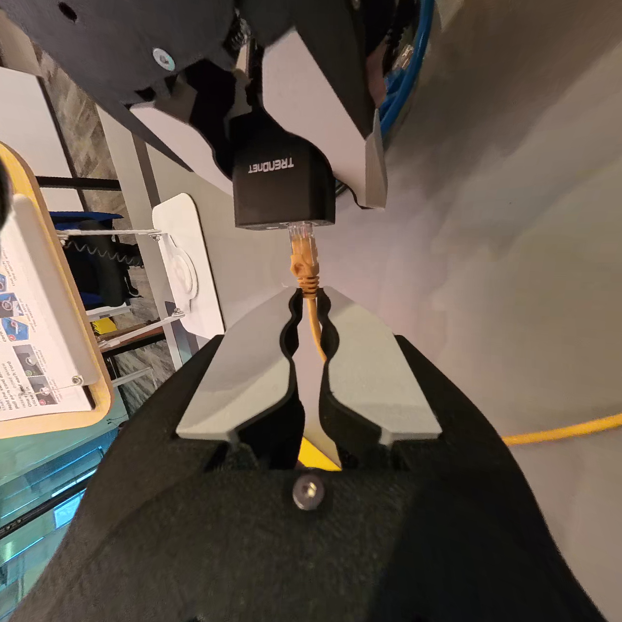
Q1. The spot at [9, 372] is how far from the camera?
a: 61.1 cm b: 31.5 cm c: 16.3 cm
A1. b

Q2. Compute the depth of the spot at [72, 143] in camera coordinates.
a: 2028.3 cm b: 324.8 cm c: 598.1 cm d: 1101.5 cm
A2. b

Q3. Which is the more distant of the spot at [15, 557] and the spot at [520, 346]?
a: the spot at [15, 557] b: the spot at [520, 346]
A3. a

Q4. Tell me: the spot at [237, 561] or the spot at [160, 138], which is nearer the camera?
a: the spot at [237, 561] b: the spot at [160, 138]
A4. a

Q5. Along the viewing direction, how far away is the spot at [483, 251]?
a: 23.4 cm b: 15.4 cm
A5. b

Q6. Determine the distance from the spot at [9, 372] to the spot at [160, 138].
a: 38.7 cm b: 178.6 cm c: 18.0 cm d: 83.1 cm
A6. a

